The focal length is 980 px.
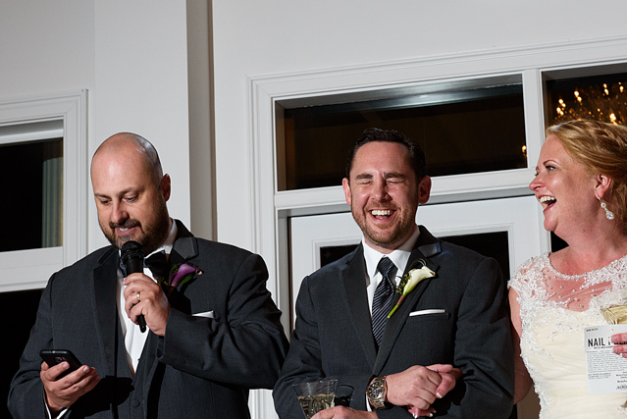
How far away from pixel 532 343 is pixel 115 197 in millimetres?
1180

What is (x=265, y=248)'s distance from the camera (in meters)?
4.35

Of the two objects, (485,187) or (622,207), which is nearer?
(622,207)

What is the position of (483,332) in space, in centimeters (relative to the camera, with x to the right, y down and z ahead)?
(42, 30, 239)

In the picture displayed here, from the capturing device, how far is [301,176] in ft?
14.8

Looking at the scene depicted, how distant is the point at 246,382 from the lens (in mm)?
2458

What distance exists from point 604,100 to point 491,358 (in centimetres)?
224

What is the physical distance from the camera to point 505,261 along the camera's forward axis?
4218mm

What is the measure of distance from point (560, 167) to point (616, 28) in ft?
5.55

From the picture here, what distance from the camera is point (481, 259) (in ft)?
8.30

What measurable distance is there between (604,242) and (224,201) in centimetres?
216

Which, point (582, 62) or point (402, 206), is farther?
point (582, 62)

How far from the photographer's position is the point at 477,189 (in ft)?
13.7

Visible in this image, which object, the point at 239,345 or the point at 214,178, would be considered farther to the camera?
the point at 214,178

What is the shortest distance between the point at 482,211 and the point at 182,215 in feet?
4.30

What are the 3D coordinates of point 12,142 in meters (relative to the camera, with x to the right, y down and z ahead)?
(-1.50, -0.33, 4.97)

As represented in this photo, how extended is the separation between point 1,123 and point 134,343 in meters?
2.54

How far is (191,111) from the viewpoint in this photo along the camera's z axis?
436cm

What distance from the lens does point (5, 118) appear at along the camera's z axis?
15.7ft

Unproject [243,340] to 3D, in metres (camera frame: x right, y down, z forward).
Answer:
(-0.18, 0.33, 2.50)

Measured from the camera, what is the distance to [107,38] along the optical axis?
4538 millimetres
